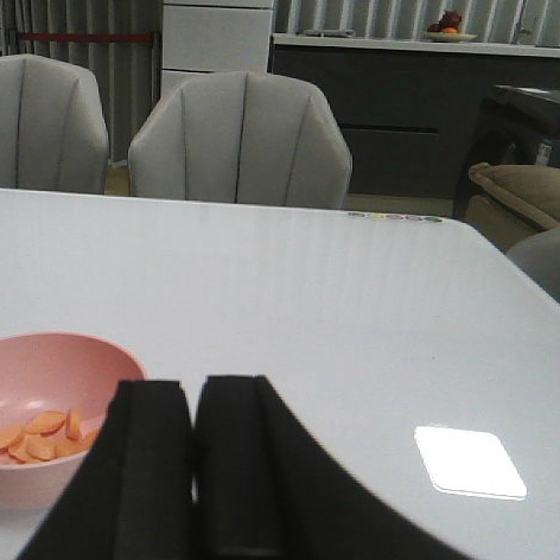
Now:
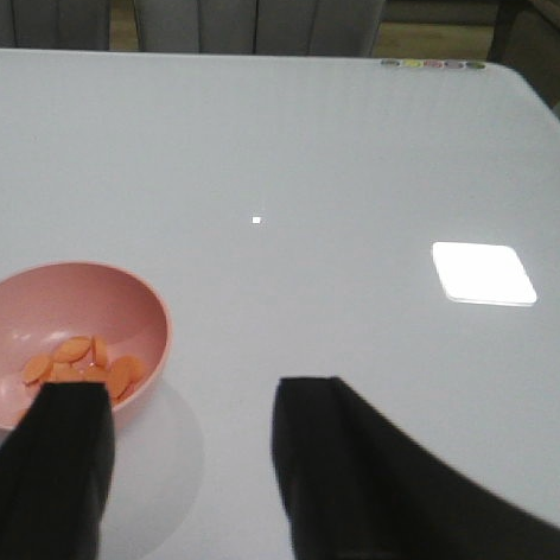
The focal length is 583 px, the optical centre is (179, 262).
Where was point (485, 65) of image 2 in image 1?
[442, 220]
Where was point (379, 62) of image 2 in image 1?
[346, 213]
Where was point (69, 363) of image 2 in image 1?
[41, 435]
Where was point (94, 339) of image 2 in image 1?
[69, 414]
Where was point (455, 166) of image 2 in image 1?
[419, 292]
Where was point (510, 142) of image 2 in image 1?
[469, 277]
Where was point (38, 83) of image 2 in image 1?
[36, 213]
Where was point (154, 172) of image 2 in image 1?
[139, 283]
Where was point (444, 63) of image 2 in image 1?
[405, 217]
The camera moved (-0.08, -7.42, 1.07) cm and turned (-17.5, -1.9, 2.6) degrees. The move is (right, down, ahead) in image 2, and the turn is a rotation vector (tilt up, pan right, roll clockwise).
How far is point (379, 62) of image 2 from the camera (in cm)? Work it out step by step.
Same point in image 1: (346, 213)
Lens distortion: small
With the camera's turn undone = (346, 213) rotated by (17.5, 1.9, -2.6) degrees = (375, 12)
Parallax in y = 12 - 62 = -50 px
Pixels from centre = 12 - 262 = -250 px
Depth = (focal length * move down - pixels from centre * move ahead) / parallax = (583 * (-7.42) - (-250) * 1.07) / (-50) = (-4325.86 - (-267.5)) / (-50) = -4058.36 / (-50) = 81.2 cm
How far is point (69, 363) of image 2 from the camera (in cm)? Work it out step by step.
Same point in image 1: (41, 435)
Lens distortion: small
With the camera's turn undone = (41, 435) rotated by (17.5, 1.9, -2.6) degrees = (70, 257)
Parallax in y = 257 - 363 = -106 px
Pixels from centre = 257 - 262 = -5 px
Depth = (focal length * move down - pixels from centre * move ahead) / parallax = (583 * (-7.42) - (-5) * 1.07) / (-106) = (-4325.86 - (-5.35)) / (-106) = -4320.51 / (-106) = 40.8 cm
